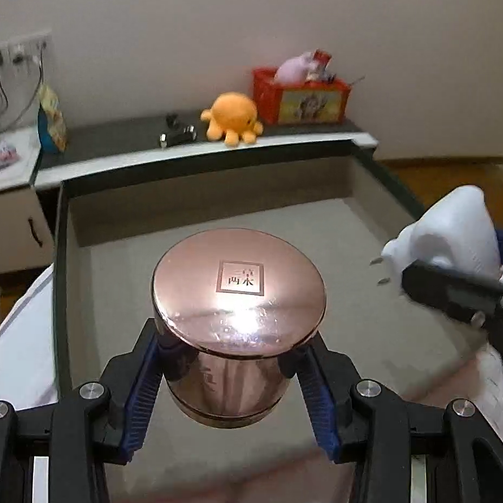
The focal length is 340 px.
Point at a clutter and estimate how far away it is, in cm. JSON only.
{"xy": [232, 117], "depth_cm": 99.7}
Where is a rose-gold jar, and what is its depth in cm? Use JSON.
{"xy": [238, 298], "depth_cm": 9.2}
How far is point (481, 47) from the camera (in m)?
1.31
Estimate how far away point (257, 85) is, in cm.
118.0
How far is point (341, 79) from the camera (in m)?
1.31
